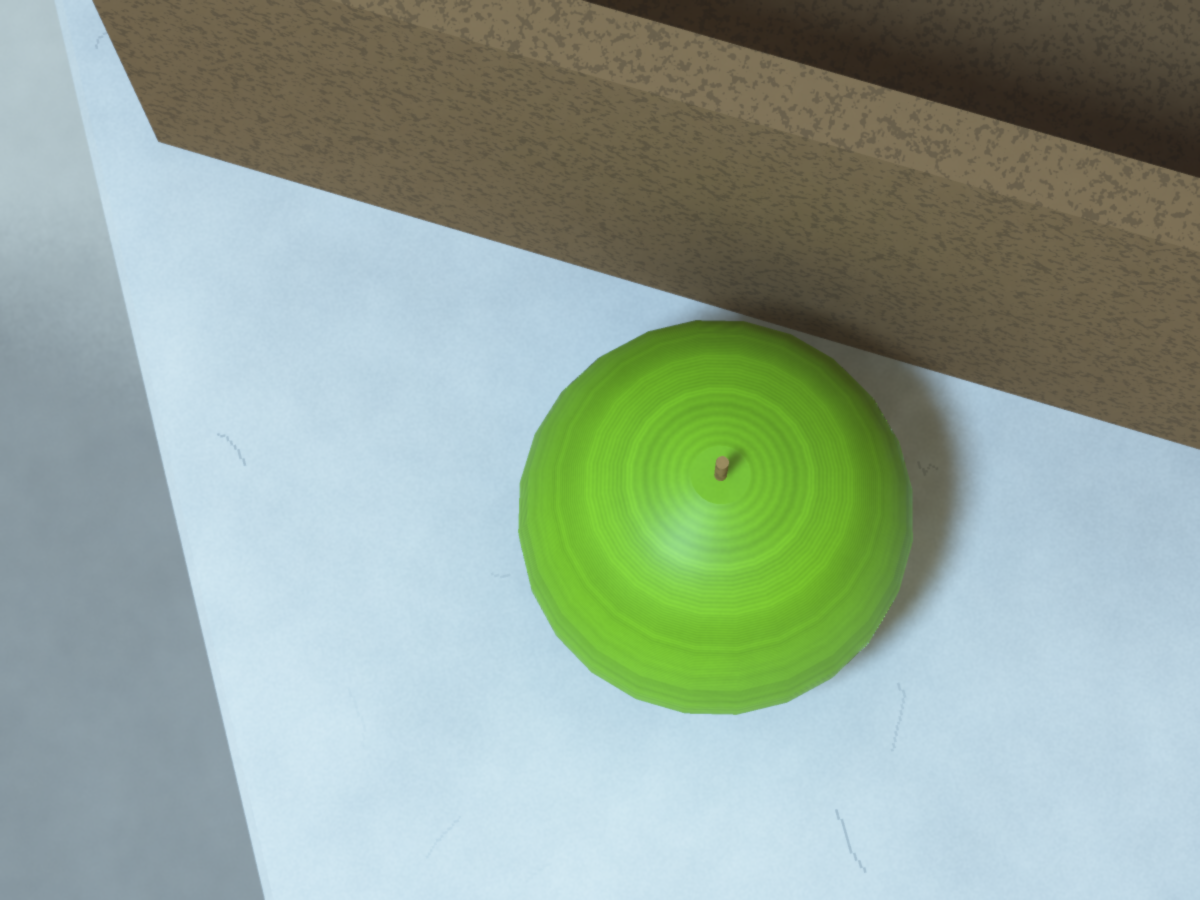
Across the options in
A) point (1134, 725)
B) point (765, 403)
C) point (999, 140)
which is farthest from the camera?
point (1134, 725)

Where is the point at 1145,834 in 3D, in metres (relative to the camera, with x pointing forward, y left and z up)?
(0.605, -0.117, -0.082)

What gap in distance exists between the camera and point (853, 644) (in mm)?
568

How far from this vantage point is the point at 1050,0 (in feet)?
2.125

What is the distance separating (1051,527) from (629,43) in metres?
0.165

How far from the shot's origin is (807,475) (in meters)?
0.550

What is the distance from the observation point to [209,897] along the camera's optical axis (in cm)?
139.6

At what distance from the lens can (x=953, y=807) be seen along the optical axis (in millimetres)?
607

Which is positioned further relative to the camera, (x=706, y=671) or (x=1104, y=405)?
(x=1104, y=405)

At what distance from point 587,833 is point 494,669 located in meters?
0.041

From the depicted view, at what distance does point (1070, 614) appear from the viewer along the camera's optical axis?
0.617 m

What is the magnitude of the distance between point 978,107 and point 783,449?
130 millimetres

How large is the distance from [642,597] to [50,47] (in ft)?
3.376

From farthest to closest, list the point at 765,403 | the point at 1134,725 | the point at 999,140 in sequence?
the point at 1134,725, the point at 765,403, the point at 999,140

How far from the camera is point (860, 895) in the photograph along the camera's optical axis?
23.72 inches

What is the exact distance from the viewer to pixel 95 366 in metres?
1.462

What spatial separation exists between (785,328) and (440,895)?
0.481 feet

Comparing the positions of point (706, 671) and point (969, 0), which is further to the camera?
point (969, 0)

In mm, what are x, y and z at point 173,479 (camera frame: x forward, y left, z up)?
(626, 94, -7)

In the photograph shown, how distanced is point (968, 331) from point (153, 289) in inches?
7.21

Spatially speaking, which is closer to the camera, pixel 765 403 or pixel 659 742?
pixel 765 403

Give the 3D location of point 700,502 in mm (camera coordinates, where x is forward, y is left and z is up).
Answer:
(547, -19, -10)

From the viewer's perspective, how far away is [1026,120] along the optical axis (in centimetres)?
64.1
